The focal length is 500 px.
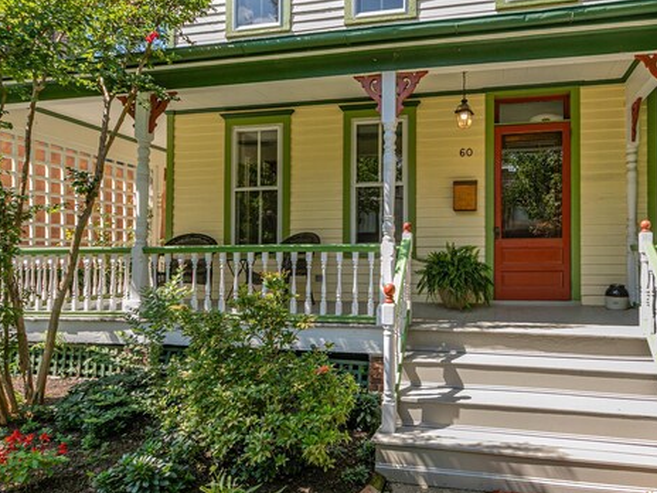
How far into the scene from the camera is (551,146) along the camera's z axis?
6242 mm

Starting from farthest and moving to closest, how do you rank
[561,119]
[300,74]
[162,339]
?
[561,119] > [300,74] > [162,339]

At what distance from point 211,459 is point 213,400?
509mm

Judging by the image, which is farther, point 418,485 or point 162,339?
point 162,339

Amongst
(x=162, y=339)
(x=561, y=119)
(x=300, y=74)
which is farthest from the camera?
(x=561, y=119)

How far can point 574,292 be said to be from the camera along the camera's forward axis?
6.12 metres

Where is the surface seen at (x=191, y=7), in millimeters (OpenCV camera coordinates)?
(-1339, -2339, 4879)

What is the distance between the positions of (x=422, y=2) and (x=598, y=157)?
2.88 metres

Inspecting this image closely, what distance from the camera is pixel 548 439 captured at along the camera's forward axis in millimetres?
3610

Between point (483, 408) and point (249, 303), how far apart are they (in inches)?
75.0

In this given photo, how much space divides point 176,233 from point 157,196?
3717 mm

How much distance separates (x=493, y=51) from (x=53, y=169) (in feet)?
24.4

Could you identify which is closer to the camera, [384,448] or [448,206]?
[384,448]

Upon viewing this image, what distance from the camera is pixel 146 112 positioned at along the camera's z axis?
571 centimetres

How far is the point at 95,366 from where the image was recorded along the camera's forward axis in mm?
5574

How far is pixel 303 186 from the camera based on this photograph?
6991 mm

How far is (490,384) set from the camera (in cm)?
413

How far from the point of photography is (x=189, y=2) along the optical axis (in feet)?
15.8

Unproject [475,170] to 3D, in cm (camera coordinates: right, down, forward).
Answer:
(185, -96, 638)

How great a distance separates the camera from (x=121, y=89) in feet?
15.9

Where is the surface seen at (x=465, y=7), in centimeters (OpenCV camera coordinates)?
(168, -294, 616)

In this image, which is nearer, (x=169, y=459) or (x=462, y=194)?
(x=169, y=459)

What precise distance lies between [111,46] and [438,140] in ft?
12.9
